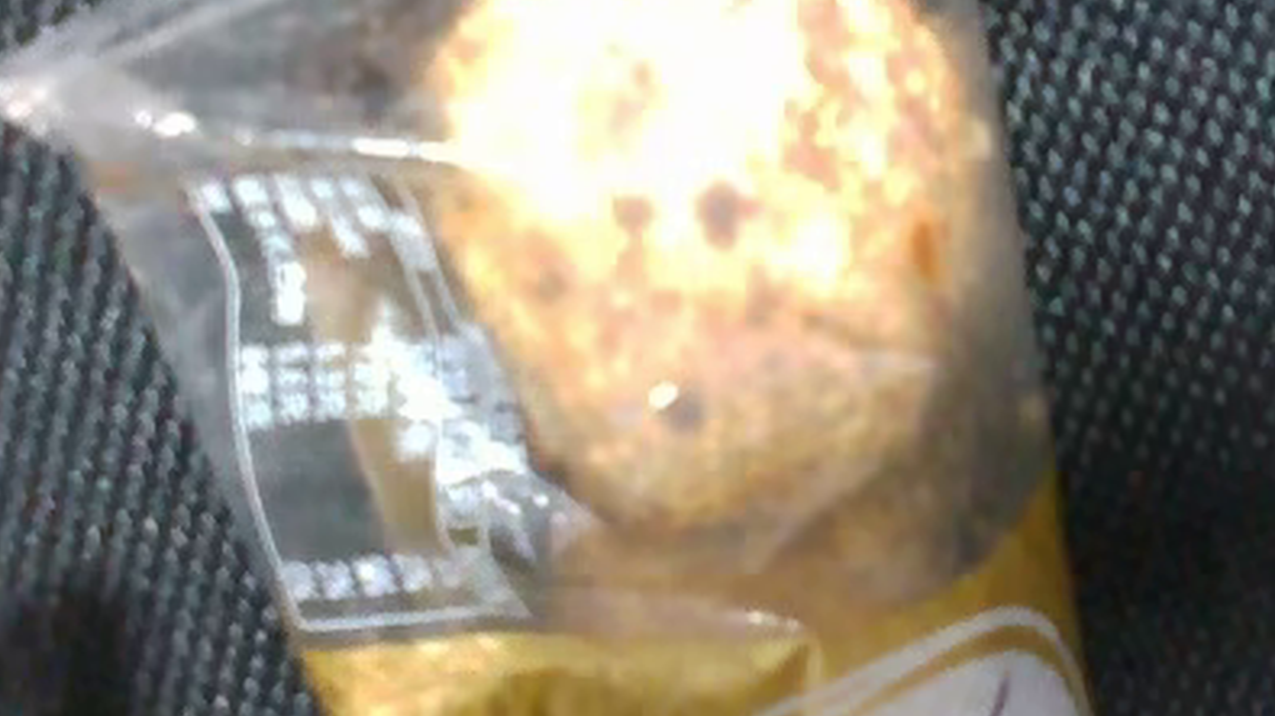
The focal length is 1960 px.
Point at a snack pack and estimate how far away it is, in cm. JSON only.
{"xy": [547, 179], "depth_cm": 10.3}
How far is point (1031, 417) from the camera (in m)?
0.12
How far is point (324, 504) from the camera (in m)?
0.11
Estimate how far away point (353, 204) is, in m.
0.11
